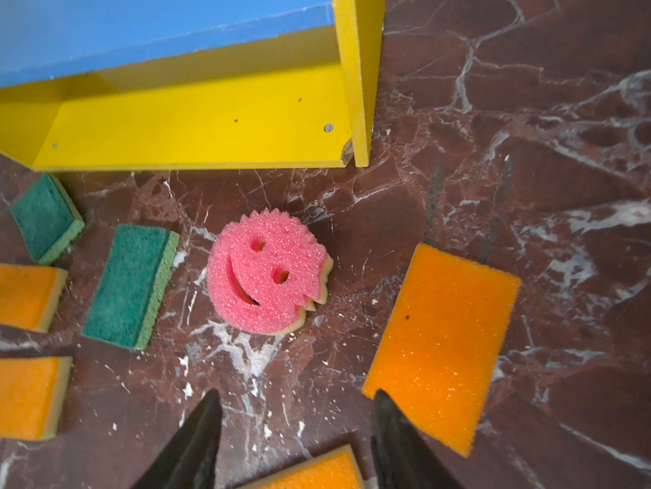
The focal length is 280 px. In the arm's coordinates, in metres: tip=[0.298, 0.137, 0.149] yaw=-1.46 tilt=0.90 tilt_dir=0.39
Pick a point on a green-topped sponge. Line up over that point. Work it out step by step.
Green-topped sponge: pixel (123, 314)
Spot straight below the gripper: (349, 379)
Error right in the image ~ -0.215 m
Error up in the image ~ 0.055 m
Image right, in the arm's axes = (cos(yaw), sin(yaw)) = (cos(-1.46), sin(-1.46)) = (0.111, -0.994)
Image up, in the arm's axes = (-sin(yaw), cos(yaw)) = (0.994, 0.111)
Move = error right * image right + error up * image up = -0.215 * (0.111, -0.994) + 0.055 * (0.994, 0.111) = (0.031, 0.220) m
New position = tip + move = (0.298, 0.137) + (0.031, 0.220) = (0.329, 0.357) m
Length of the move = sqrt(0.031**2 + 0.220**2) = 0.222 m
Already lined up (within 0.02 m)? 0.222 >= 0.02, so no
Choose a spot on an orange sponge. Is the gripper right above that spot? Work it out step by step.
Orange sponge: pixel (436, 357)
Spot straight below the gripper: (349, 379)
Error right in the image ~ 0.063 m
Error up in the image ~ 0.014 m
Image right, in the arm's axes = (cos(yaw), sin(yaw)) = (cos(-1.46), sin(-1.46)) = (0.111, -0.994)
Image up, in the arm's axes = (-sin(yaw), cos(yaw)) = (0.994, 0.111)
Move = error right * image right + error up * image up = 0.063 * (0.111, -0.994) + 0.014 * (0.994, 0.111) = (0.021, -0.061) m
New position = tip + move = (0.298, 0.137) + (0.021, -0.061) = (0.319, 0.076) m
Length of the move = sqrt(0.021**2 + (-0.061)**2) = 0.065 m
Lined up (within 0.02 m)? 0.065 >= 0.02, so no
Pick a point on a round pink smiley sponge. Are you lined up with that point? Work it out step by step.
Round pink smiley sponge: pixel (268, 266)
Spot straight below the gripper: (349, 379)
Error right in the image ~ -0.054 m
Error up in the image ~ 0.082 m
Image right, in the arm's axes = (cos(yaw), sin(yaw)) = (cos(-1.46), sin(-1.46)) = (0.111, -0.994)
Image up, in the arm's axes = (-sin(yaw), cos(yaw)) = (0.994, 0.111)
Move = error right * image right + error up * image up = -0.054 * (0.111, -0.994) + 0.082 * (0.994, 0.111) = (0.076, 0.063) m
New position = tip + move = (0.298, 0.137) + (0.076, 0.063) = (0.374, 0.200) m
Length of the move = sqrt(0.076**2 + 0.063**2) = 0.099 m
Lined up (within 0.02 m)? 0.099 >= 0.02, so no
